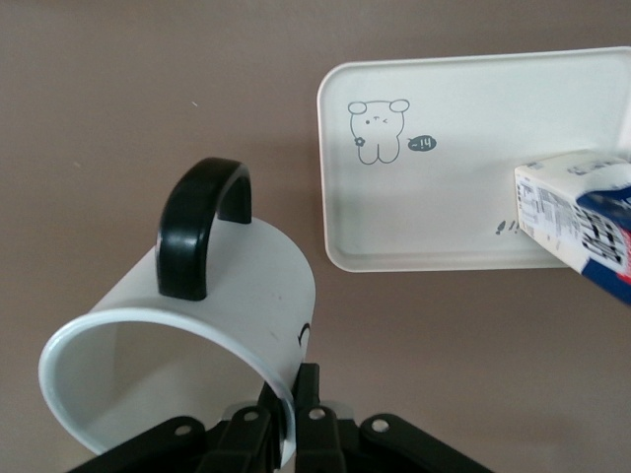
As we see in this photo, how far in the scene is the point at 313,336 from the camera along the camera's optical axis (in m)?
0.492

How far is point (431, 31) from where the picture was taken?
349mm

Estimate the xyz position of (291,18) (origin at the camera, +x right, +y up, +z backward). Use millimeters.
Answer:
(-25, 206, -351)

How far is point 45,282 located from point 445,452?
54.1cm

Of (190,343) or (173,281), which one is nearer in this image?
(173,281)

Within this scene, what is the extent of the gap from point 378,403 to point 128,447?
481 mm

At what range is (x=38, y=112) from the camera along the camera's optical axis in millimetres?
397

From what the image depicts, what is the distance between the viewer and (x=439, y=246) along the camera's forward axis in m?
0.431

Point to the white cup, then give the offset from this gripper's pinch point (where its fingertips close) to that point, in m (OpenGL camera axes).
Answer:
[212, 296], offset (-0.027, 0.043, 0.030)

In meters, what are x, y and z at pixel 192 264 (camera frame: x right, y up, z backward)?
(-0.039, -0.007, -0.119)

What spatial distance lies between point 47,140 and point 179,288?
39.7 centimetres

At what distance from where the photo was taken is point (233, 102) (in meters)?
0.383

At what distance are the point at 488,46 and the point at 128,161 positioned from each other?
0.381 meters

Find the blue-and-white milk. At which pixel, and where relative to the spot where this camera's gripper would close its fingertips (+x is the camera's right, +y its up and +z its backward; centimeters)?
(582, 222), offset (21.9, 7.7, -13.6)

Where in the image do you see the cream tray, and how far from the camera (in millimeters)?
(434,211), 415 millimeters

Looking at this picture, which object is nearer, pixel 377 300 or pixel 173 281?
pixel 173 281

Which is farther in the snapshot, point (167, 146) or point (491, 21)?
point (167, 146)

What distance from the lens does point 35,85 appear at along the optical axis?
1.266 feet

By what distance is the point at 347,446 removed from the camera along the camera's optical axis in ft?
0.355

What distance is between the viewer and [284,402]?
0.437 ft
